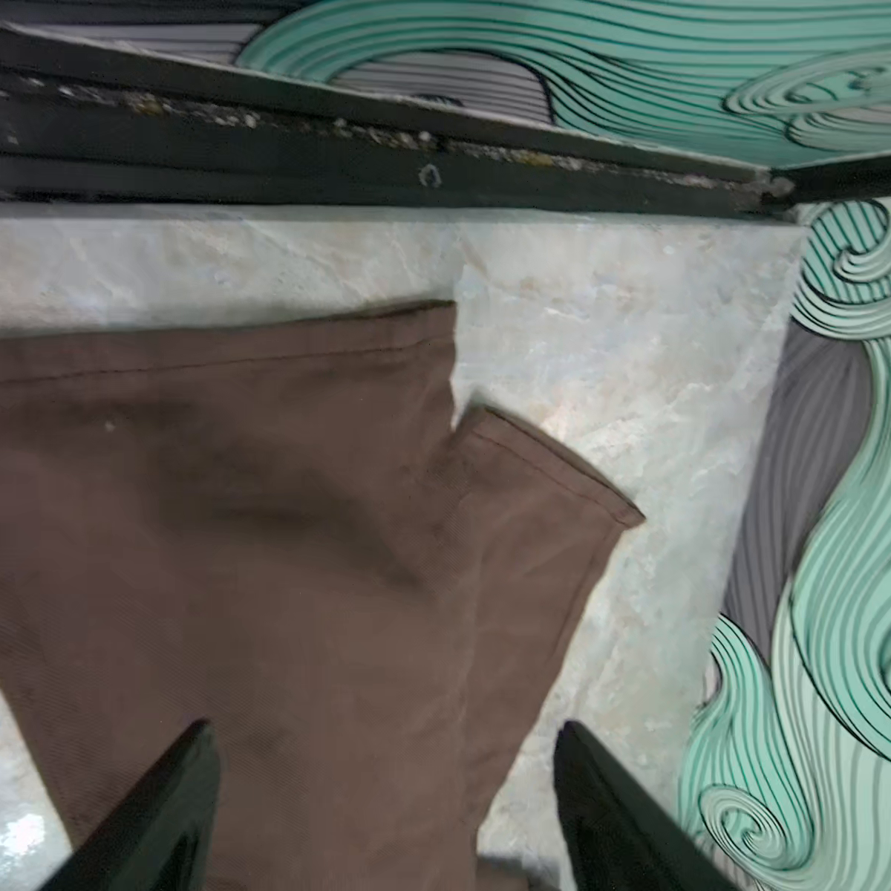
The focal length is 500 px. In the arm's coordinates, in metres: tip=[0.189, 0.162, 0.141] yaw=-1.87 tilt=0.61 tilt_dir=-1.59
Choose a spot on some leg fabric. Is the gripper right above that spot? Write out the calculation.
Leg fabric: pixel (224, 540)
Going straight down, the gripper lands at: (193, 503)
Error right in the picture ≈ 0.007 m
Error up in the picture ≈ -0.012 m
Picture right, in the arm's axes = (cos(yaw), sin(yaw)) = (cos(-1.87), sin(-1.87)) = (-0.295, -0.956)
Picture up, in the arm's axes = (-sin(yaw), cos(yaw)) = (0.956, -0.295)
Move = error right × picture right + error up × picture up = 0.007 × (-0.295, -0.956) + (-0.012) × (0.956, -0.295) = (-0.014, -0.003) m
New position = tip + move = (0.189, 0.162) + (-0.014, -0.003) = (0.175, 0.159) m
Distance to move = √((-0.014)² + (-0.003)²) = 0.014 m
Lined up (within 0.02 m)? 0.014 < 0.02, so yes
